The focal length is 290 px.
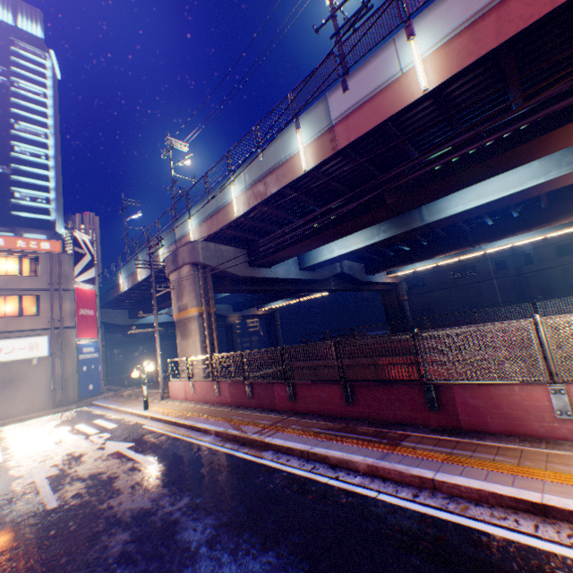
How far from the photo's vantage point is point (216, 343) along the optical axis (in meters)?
17.7

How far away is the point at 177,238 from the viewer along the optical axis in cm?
2080

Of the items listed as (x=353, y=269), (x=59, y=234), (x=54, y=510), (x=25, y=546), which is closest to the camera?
(x=25, y=546)

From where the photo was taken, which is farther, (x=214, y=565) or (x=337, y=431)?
(x=337, y=431)

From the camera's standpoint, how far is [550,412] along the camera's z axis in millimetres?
5289

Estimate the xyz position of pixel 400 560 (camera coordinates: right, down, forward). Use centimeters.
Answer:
(139, 333, 348)

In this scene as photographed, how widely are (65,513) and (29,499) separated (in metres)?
1.86

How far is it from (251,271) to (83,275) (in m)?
15.4

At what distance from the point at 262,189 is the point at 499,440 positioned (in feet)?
42.3

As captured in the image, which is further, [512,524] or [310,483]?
[310,483]

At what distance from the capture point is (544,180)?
1361 centimetres

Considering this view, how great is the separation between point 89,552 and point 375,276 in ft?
109

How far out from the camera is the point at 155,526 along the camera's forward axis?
4934 millimetres

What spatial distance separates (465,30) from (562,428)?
10336 millimetres

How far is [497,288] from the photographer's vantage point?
135 ft

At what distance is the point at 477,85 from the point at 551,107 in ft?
7.98

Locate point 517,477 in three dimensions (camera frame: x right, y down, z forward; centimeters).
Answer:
(353, 292, 438)

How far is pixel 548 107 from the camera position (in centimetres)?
952

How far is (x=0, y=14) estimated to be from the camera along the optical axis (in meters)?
47.6

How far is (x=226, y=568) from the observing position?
379cm

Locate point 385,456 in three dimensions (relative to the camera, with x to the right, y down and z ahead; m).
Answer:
(1.97, 3.38, 5.71)

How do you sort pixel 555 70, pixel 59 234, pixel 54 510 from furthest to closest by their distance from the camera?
pixel 59 234
pixel 555 70
pixel 54 510

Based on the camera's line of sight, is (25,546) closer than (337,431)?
Yes
